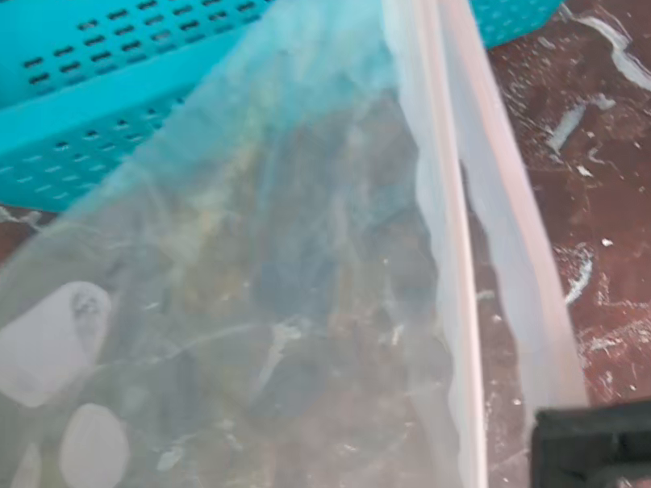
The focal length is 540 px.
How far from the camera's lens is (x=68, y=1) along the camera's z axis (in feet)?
1.138

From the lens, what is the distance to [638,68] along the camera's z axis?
0.993 feet

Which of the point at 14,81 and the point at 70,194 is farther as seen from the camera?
the point at 14,81

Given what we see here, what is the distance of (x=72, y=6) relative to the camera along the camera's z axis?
346 mm

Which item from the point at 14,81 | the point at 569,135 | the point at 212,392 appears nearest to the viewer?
the point at 212,392

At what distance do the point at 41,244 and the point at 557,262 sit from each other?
10.04 inches

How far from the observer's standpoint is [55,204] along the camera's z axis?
0.953 feet

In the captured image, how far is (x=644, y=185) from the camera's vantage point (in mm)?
281

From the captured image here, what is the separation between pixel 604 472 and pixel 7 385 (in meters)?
0.285

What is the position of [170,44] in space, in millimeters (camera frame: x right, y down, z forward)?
(-73, -94, 334)

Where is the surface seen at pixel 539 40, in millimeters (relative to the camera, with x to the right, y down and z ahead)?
(126, -112, 316)

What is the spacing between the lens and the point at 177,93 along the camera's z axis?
207 millimetres

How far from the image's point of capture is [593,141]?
0.293 m

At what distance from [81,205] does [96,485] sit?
0.122m

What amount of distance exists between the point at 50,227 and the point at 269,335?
11.4cm

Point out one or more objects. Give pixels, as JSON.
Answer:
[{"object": "zip-top bag", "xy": [251, 319]}]

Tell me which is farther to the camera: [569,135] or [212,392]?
[569,135]

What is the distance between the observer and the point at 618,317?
261mm
